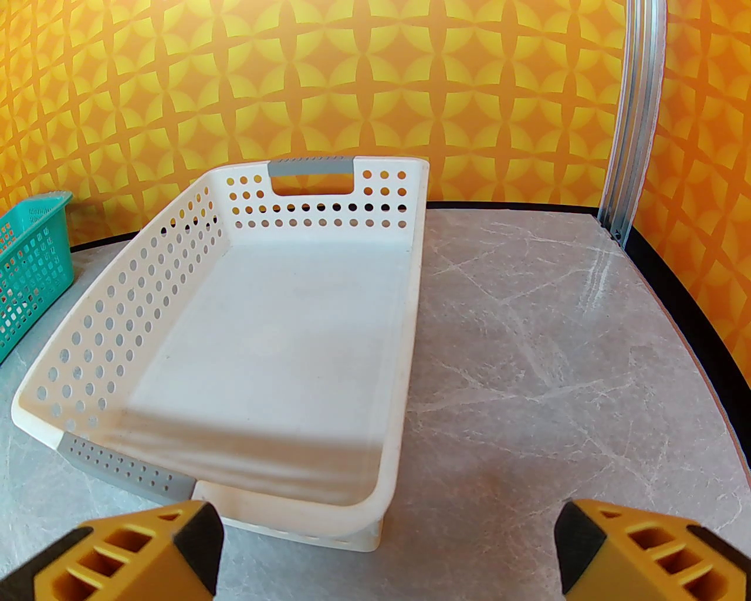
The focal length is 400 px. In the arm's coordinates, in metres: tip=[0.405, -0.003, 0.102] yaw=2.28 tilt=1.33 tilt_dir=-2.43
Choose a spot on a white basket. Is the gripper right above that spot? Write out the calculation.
White basket: pixel (264, 353)
Spot straight below the gripper: (389, 585)
Gap right in the picture ~ -0.083 m
Gap up in the picture ~ 0.150 m
Picture right, in the arm's axes = (cos(yaw), sin(yaw)) = (cos(2.28), sin(2.28)) = (-0.651, 0.759)
Picture up, in the arm's axes = (-sin(yaw), cos(yaw)) = (-0.759, -0.651)
Move = gap right * picture right + gap up * picture up = -0.083 * (-0.651, 0.759) + 0.150 * (-0.759, -0.651) = (-0.060, -0.161) m
Target = tip + move = (0.405, -0.003) + (-0.060, -0.161) = (0.345, -0.164) m
Distance to move = sqrt((-0.060)**2 + (-0.161)**2) = 0.172 m
Lined up (within 0.02 m)? 0.172 >= 0.02, so no
